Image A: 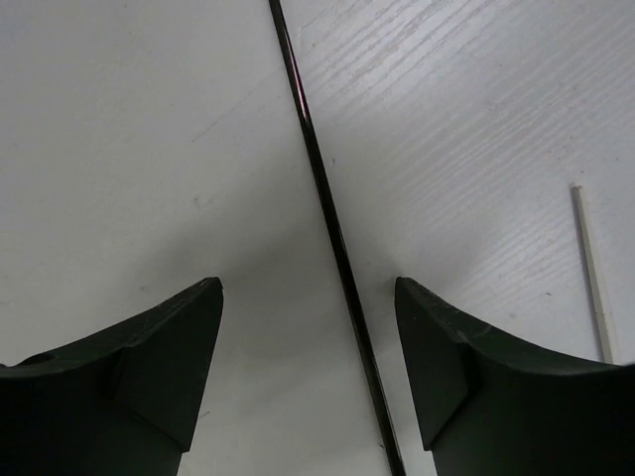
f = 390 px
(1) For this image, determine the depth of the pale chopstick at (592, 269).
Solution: around 138 mm
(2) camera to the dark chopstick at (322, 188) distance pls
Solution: around 137 mm
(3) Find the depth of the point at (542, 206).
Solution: around 133 mm
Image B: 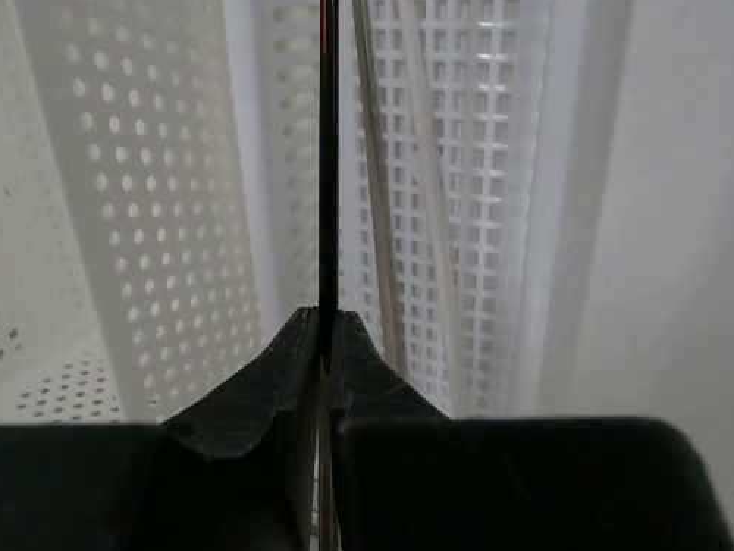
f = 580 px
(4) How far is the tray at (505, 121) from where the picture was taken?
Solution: around 187 mm
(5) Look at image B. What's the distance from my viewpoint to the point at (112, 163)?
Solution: around 170 mm
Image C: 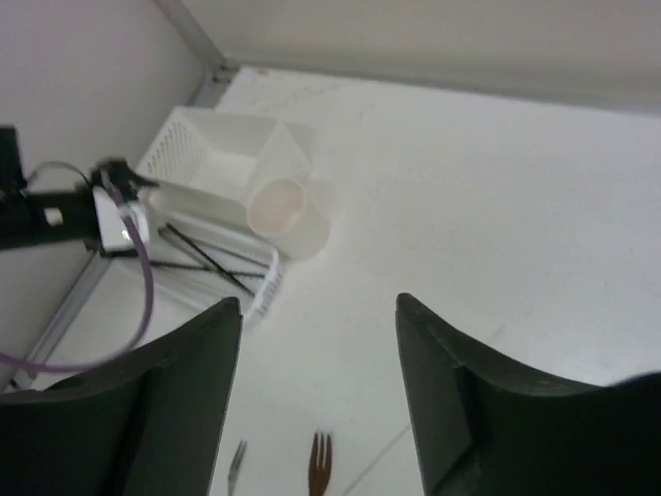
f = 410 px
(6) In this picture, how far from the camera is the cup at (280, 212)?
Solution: around 515 mm
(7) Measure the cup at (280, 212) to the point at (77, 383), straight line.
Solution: around 449 mm
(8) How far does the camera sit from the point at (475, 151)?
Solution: around 500 mm
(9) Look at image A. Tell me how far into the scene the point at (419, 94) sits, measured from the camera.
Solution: around 126 mm
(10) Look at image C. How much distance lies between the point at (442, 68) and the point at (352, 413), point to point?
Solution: around 467 mm
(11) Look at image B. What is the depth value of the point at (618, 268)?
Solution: around 195 mm
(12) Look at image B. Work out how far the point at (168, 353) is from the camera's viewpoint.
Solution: around 209 mm
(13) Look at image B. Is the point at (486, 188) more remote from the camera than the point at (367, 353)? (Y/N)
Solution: Y
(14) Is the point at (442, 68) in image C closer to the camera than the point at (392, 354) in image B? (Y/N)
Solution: N
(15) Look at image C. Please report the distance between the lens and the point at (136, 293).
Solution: around 606 mm
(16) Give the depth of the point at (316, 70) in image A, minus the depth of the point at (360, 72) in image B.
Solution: -74 mm
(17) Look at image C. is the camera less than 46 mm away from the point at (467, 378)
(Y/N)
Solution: N
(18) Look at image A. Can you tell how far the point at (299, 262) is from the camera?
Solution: around 146 mm
